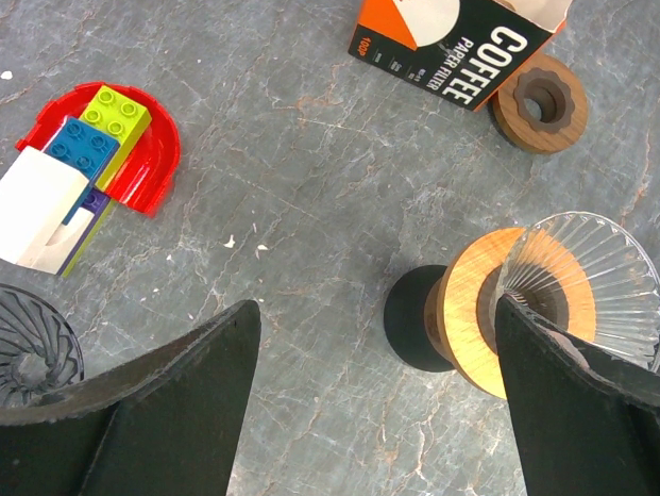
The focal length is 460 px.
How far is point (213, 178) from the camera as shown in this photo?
38.4cm

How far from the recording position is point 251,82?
402 mm

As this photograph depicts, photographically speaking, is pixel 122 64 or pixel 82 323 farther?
pixel 122 64

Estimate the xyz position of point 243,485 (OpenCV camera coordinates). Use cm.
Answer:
(-6.3, 17.8, 35.1)

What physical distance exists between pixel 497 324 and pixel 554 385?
0.047m

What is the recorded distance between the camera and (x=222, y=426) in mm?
116

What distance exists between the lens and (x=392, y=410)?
37.7cm

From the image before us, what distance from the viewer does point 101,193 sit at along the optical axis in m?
0.346

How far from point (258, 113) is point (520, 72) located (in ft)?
0.810

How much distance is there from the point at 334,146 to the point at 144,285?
0.190m

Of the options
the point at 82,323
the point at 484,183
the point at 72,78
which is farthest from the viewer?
the point at 484,183

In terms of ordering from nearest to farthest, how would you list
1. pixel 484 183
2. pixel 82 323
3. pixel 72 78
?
pixel 82 323 → pixel 72 78 → pixel 484 183

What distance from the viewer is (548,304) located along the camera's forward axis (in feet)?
0.845

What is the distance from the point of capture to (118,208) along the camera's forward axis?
368mm

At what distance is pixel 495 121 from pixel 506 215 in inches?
3.70

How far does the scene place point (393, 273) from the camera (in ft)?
1.299

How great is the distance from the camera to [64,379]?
33.9 cm

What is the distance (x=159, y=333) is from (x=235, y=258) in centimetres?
7.8

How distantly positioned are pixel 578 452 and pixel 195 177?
0.351 metres

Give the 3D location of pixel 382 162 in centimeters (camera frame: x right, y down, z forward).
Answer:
(4.8, -7.7, 41.0)

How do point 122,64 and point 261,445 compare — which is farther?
point 122,64

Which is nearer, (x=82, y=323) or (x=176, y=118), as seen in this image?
(x=82, y=323)

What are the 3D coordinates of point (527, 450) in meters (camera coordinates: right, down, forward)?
(0.050, 0.051, 0.110)
